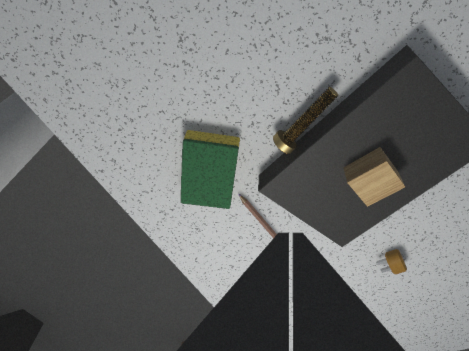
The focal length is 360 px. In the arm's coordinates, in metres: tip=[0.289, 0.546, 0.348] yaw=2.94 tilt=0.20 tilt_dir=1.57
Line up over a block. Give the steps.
Block: pixel (373, 177)
Where the gripper would land: (276, 2)
Gap right in the picture ≈ 0.106 m
Gap up in the picture ≈ -0.181 m
Picture right, in the arm's axes = (cos(yaw), sin(yaw)) = (cos(2.94), sin(2.94)) = (-0.980, 0.200)
Picture up, in the arm's axes = (-sin(yaw), cos(yaw)) = (-0.200, -0.980)
Move = gap right × picture right + gap up × picture up = 0.106 × (-0.980, 0.200) + (-0.181) × (-0.200, -0.980) = (-0.068, 0.199) m
Target = tip + move = (0.289, 0.546) + (-0.068, 0.199) = (0.221, 0.745) m
Length of the move = √((-0.068)² + 0.199²) = 0.210 m
Lined up before moving (within 0.02 m)? 0.210 ≥ 0.02, so no
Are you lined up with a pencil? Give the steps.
Pencil: pixel (257, 216)
Where the gripper would land: (276, 2)
Gap right in the picture ≈ -0.036 m
Gap up in the picture ≈ -0.293 m
Picture right, in the arm's axes = (cos(yaw), sin(yaw)) = (cos(2.94), sin(2.94)) = (-0.980, 0.200)
Picture up, in the arm's axes = (-sin(yaw), cos(yaw)) = (-0.200, -0.980)
Move = gap right × picture right + gap up × picture up = -0.036 × (-0.980, 0.200) + (-0.293) × (-0.200, -0.980) = (0.094, 0.280) m
Target = tip + move = (0.289, 0.546) + (0.094, 0.280) = (0.383, 0.826) m
Length of the move = √(0.094² + 0.280²) = 0.295 m
Lined up (within 0.02 m)? 0.295 ≥ 0.02, so no
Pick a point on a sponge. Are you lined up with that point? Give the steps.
Sponge: pixel (208, 169)
Where the gripper would land: (276, 2)
Gap right in the picture ≈ -0.091 m
Gap up in the picture ≈ -0.191 m
Picture right, in the arm's axes = (cos(yaw), sin(yaw)) = (cos(2.94), sin(2.94)) = (-0.980, 0.200)
Picture up, in the arm's axes = (-sin(yaw), cos(yaw)) = (-0.200, -0.980)
Move = gap right × picture right + gap up × picture up = -0.091 × (-0.980, 0.200) + (-0.191) × (-0.200, -0.980) = (0.127, 0.169) m
Target = tip + move = (0.289, 0.546) + (0.127, 0.169) = (0.416, 0.715) m
Length of the move = √(0.127² + 0.169²) = 0.211 m
Lined up (within 0.02 m)? 0.211 ≥ 0.02, so no
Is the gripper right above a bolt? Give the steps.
Bolt: pixel (303, 121)
Where the gripper would land: (276, 2)
Gap right in the picture ≈ 0.027 m
Gap up in the picture ≈ -0.129 m
Picture right, in the arm's axes = (cos(yaw), sin(yaw)) = (cos(2.94), sin(2.94)) = (-0.980, 0.200)
Picture up, in the arm's axes = (-sin(yaw), cos(yaw)) = (-0.200, -0.980)
Move = gap right × picture right + gap up × picture up = 0.027 × (-0.980, 0.200) + (-0.129) × (-0.200, -0.980) = (-0.001, 0.132) m
Target = tip + move = (0.289, 0.546) + (-0.001, 0.132) = (0.288, 0.678) m
Length of the move = √((-0.001)² + 0.132²) = 0.132 m
Lined up (within 0.02 m)? 0.132 ≥ 0.02, so no
